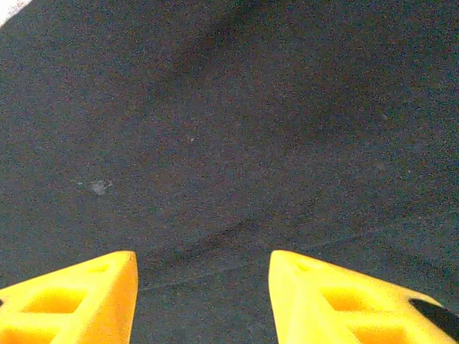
fingertips to the black cloth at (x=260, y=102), forward component along the approach axis only?
=> 5.6 cm
How far should you strafe to line up with the black cloth?
=> 2.3 cm right
